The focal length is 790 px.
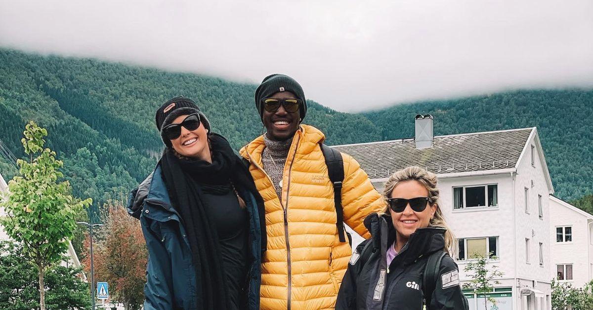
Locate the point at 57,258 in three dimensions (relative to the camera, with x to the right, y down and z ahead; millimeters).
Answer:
(-5921, 2560, 19500)

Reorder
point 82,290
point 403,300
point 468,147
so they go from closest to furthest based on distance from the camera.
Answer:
point 403,300 < point 82,290 < point 468,147

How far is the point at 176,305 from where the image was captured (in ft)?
14.0

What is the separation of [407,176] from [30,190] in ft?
54.7

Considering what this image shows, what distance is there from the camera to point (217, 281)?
14.1 feet

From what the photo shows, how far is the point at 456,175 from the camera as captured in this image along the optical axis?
121ft

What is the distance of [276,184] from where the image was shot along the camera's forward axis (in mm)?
4824

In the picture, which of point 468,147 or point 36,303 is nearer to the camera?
point 36,303

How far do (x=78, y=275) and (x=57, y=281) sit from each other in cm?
121

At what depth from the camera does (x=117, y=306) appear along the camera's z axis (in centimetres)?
7188

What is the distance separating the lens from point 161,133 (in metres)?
4.59

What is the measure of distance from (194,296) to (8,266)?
76.9 ft

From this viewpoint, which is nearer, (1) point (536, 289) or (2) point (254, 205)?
(2) point (254, 205)

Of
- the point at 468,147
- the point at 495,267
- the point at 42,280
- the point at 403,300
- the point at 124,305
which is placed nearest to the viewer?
the point at 403,300

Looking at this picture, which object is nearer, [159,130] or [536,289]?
[159,130]

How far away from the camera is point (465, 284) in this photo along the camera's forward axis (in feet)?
114

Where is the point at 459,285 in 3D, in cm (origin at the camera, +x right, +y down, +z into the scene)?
(79, 63, 380)

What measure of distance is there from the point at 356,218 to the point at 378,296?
0.90 meters

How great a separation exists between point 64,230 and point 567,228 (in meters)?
50.8

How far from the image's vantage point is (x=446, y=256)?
3.95m

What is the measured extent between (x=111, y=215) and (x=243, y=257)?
1956 inches

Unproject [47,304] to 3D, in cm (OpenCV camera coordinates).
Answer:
(-751, 452, 2375)

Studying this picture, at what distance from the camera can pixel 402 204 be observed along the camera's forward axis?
4.23 meters
